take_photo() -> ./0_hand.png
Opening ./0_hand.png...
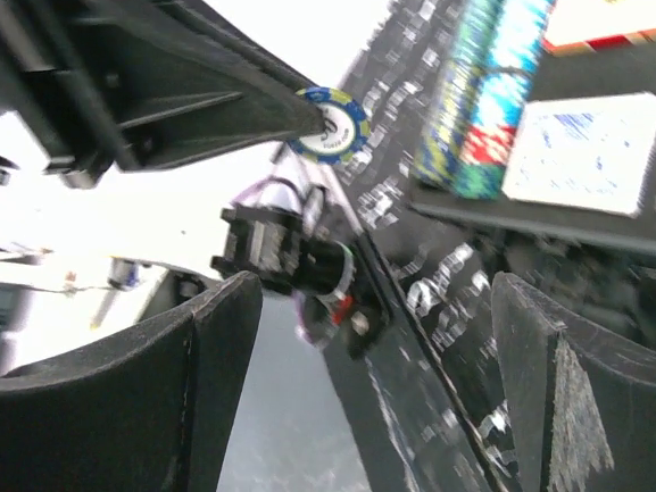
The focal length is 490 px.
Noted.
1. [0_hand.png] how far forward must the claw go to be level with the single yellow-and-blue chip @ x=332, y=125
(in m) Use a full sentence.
Ignoring sideways offset, the single yellow-and-blue chip @ x=332, y=125 is ahead of the fingertips along the tool axis by 0.090 meters.
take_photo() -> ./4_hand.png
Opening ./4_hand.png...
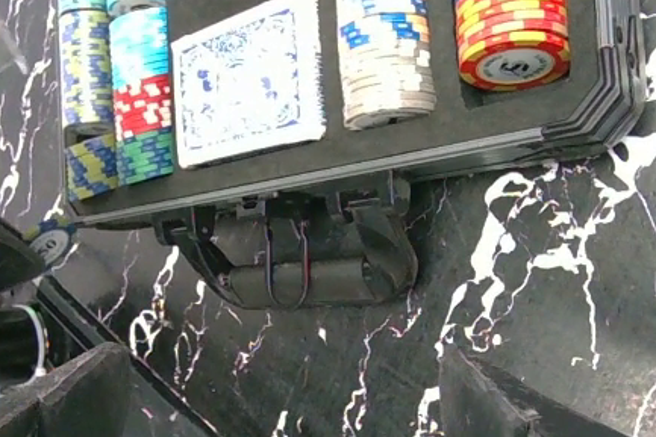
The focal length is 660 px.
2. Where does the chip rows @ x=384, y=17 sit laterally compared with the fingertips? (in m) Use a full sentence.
Compared with the fingertips, the chip rows @ x=384, y=17 sit off to the side by 0.036 meters right.
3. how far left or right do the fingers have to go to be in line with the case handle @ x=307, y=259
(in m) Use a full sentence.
Compared with the fingertips, the case handle @ x=307, y=259 sits off to the side by 0.006 meters right.
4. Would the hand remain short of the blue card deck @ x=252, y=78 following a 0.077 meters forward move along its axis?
Yes.
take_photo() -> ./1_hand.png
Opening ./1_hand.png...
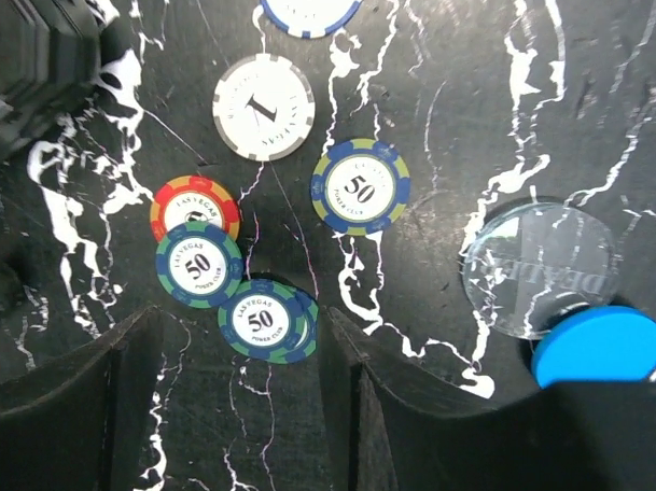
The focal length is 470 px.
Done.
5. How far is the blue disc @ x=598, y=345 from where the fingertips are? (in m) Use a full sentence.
The gap from the gripper tips to the blue disc @ x=598, y=345 is around 0.152 meters.
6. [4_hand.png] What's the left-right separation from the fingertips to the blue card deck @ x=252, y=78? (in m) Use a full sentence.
Laterally, the blue card deck @ x=252, y=78 lies away from the gripper tips by 0.019 meters left.
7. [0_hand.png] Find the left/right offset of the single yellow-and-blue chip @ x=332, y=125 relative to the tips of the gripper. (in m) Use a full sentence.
Taken left-right from the claw, the single yellow-and-blue chip @ x=332, y=125 is located 0.020 meters left.
